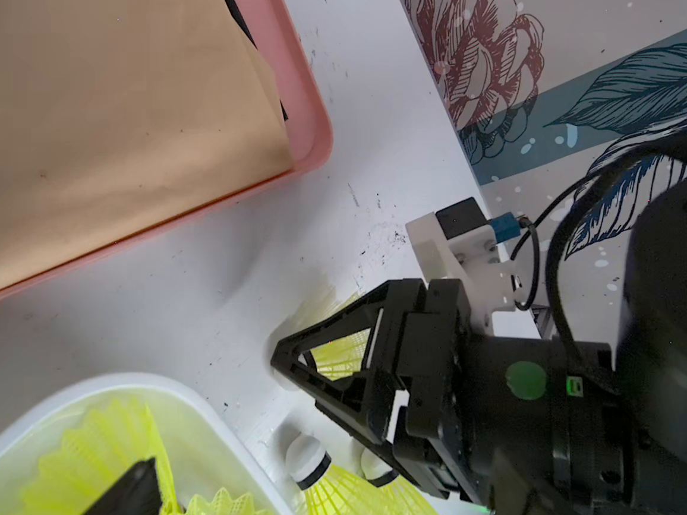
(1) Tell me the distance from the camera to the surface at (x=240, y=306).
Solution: Approximately 0.260 metres
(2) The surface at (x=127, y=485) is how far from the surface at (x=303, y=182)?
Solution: Approximately 0.253 metres
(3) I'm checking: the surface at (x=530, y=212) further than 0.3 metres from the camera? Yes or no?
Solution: Yes
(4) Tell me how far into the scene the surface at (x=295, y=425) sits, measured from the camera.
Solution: Approximately 0.275 metres
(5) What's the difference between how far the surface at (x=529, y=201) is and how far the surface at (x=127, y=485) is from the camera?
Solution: Approximately 0.507 metres
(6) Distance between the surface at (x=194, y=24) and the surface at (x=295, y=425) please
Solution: Approximately 0.254 metres
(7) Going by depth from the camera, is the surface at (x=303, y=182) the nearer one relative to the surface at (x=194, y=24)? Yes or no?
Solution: No
